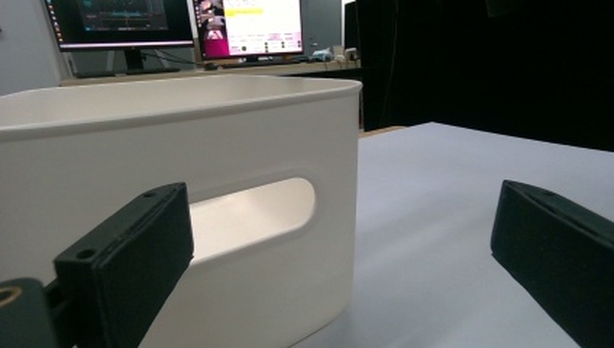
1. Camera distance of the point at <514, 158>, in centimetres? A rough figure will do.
47 centimetres
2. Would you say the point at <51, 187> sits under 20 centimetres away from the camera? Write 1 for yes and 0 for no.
1
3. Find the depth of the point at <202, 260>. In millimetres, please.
130 millimetres
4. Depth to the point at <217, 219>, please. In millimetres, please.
332 millimetres
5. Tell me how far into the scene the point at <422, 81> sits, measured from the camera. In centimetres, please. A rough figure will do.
140 centimetres
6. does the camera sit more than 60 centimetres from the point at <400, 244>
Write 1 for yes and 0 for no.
0
